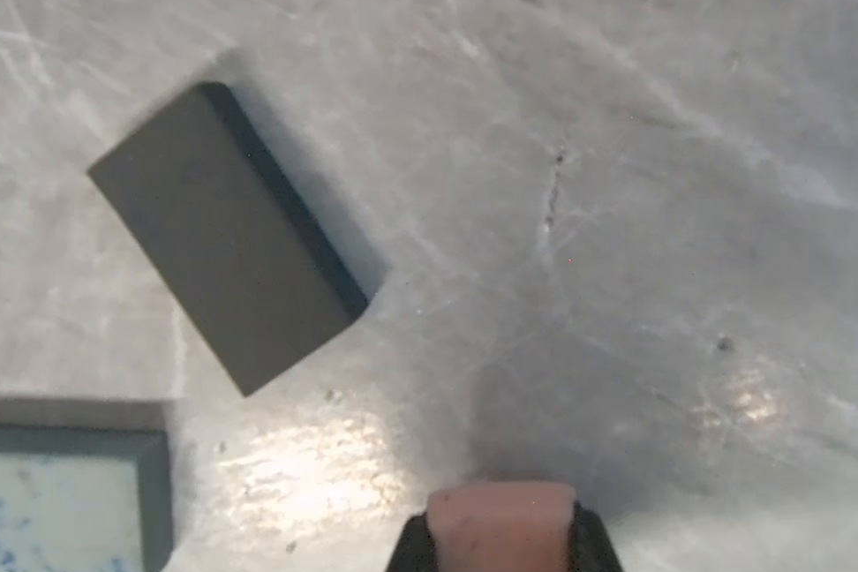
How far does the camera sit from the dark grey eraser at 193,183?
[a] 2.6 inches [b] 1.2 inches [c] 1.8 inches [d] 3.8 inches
d
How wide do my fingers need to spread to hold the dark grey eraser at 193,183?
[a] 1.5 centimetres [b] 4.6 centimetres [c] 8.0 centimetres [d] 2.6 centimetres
d
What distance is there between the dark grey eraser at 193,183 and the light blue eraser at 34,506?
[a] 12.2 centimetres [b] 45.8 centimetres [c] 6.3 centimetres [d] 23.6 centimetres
c
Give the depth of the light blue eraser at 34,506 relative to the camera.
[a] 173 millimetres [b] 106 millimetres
b
